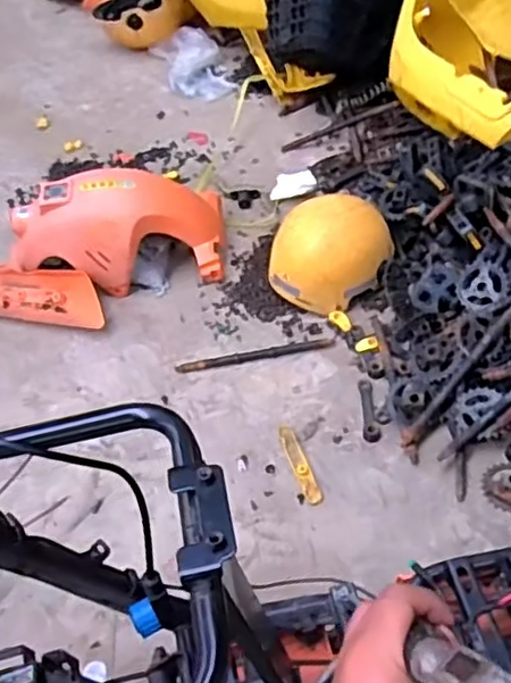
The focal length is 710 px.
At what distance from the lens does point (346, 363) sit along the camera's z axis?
1286mm

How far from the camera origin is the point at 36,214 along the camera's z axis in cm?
140.1

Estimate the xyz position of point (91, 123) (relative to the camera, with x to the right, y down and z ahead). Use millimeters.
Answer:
(-449, -594, 1956)

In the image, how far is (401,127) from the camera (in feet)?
5.823

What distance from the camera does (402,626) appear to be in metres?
0.411

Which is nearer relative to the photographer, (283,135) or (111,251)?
(111,251)

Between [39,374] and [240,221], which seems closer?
[39,374]

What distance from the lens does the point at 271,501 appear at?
1110mm

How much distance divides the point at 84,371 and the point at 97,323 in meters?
0.104

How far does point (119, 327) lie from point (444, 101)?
28.34 inches

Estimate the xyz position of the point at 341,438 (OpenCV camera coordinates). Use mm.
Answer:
(143, 161, 1175)

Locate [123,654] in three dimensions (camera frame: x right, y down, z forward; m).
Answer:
(-0.189, 0.446, 0.984)

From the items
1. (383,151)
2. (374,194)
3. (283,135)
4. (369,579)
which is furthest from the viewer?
(283,135)

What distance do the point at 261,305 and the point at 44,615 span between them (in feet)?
2.287

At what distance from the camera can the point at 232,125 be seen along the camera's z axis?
6.132 feet

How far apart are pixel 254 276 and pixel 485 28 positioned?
26.53 inches

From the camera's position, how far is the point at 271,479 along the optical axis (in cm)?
113.2

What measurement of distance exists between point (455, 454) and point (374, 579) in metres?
0.239

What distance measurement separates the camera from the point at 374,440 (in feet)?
3.838

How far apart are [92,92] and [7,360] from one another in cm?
101.4

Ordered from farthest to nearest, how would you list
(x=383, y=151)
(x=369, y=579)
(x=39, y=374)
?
(x=383, y=151) > (x=39, y=374) > (x=369, y=579)

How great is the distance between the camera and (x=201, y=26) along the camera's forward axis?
2.153 metres
